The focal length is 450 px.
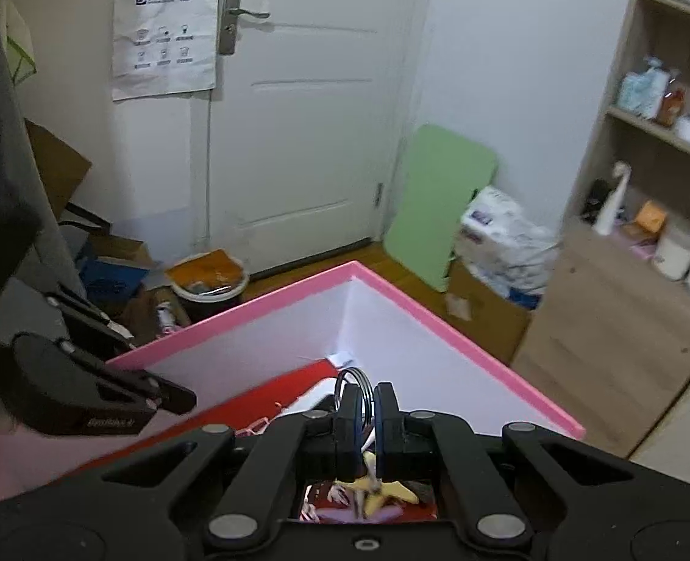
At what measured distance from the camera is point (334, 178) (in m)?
1.701

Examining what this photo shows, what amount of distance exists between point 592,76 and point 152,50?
1.261 metres

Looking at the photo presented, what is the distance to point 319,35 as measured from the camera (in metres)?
1.310

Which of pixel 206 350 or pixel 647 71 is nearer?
pixel 206 350

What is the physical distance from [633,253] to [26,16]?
5.232 feet

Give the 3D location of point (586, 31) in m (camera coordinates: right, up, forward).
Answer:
(0.721, 0.768, 1.086)

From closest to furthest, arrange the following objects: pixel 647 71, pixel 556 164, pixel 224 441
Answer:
pixel 224 441
pixel 647 71
pixel 556 164

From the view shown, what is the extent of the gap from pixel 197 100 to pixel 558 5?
1.142m

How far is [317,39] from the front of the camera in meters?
1.319

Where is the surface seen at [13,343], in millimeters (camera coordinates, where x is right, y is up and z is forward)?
(-138, -24, 150)

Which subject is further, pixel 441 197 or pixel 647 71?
pixel 441 197

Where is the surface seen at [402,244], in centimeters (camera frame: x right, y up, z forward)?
(24.2, 15.3, 190.5)

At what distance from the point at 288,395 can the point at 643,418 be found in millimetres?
1053

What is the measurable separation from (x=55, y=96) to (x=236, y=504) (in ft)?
3.996

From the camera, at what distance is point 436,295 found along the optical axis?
1757 millimetres

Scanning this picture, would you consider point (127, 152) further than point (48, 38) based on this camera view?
Yes

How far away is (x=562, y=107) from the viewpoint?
1.249 metres

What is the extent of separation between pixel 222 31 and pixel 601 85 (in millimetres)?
1117

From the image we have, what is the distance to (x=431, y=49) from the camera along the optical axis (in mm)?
1557

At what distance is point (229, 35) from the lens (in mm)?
1124

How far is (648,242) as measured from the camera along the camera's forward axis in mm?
974

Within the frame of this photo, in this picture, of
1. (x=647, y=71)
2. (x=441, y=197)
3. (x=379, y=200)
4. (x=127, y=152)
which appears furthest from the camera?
(x=379, y=200)

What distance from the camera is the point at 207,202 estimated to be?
1396 millimetres
